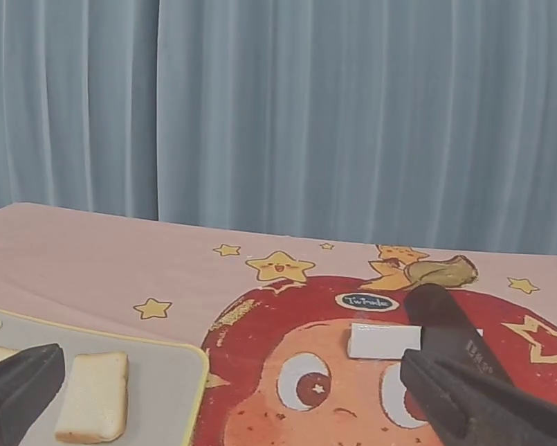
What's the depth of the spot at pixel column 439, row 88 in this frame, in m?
Estimated at 0.857 metres.

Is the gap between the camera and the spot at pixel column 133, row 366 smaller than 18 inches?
yes

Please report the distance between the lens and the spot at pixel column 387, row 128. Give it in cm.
Its depth is about 91.8 centimetres.

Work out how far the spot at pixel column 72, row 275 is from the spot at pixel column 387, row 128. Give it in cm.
The distance is about 81.5 centimetres.

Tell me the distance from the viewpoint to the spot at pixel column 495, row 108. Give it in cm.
That's 85.9 centimetres.

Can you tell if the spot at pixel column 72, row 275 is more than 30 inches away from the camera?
no

